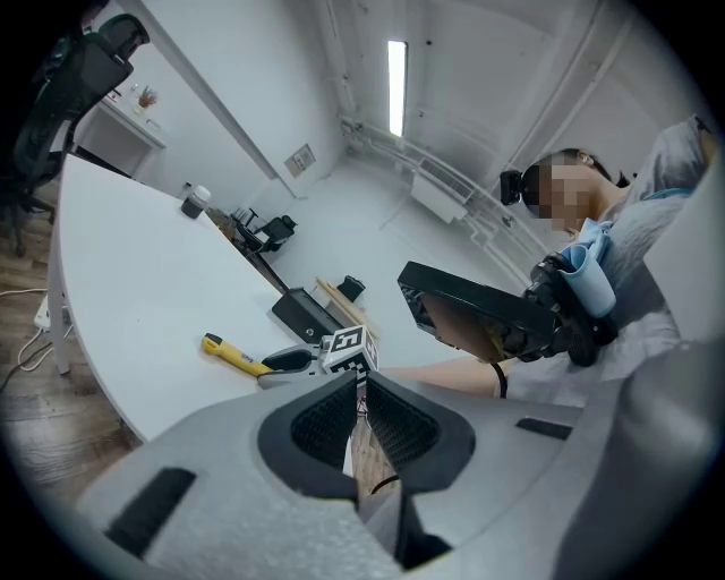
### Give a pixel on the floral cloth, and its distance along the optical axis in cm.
I can't spot any floral cloth.

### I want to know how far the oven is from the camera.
I can't tell, because I don't see any oven.

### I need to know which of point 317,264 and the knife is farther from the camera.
Point 317,264.

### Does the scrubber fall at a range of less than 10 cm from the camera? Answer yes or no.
The camera can't see the scrubber from here.

